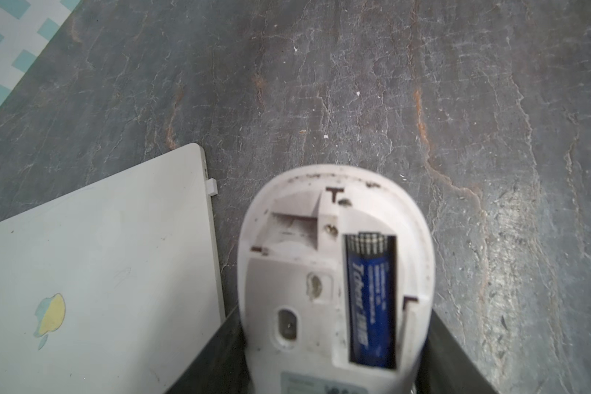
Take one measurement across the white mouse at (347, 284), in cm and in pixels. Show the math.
Physical size ≈ 5.7 cm
Endpoints: (237, 284), (434, 284)
Apparent size = 434 - 237 = 197 px
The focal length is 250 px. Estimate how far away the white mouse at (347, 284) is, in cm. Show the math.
Depth = focal length * physical size / apparent size = 250 * 5.7 / 197 = 7.2 cm
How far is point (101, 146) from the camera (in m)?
0.286
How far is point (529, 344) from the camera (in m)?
0.158
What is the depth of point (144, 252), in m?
0.218
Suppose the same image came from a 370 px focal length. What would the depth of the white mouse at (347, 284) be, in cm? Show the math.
Depth = focal length * physical size / apparent size = 370 * 5.7 / 197 = 10.7 cm
